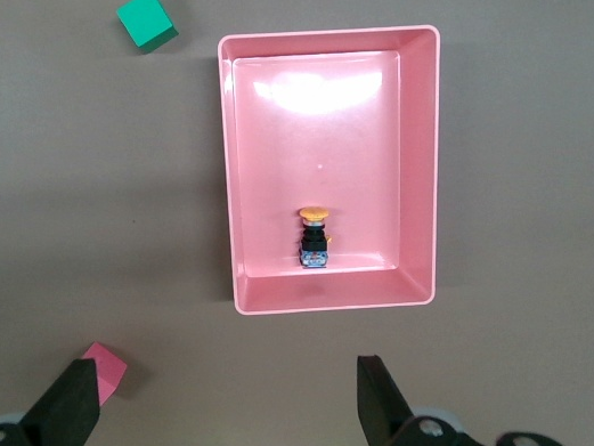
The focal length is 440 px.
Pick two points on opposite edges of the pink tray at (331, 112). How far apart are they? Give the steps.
Actual span ≈ 32.6 cm
Edges: (328, 30), (342, 308)
Span in the image = √((342 - 328)² + (308 - 30)²) = 278 px
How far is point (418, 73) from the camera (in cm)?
52.4
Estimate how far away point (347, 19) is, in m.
0.559
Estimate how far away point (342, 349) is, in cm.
65.0
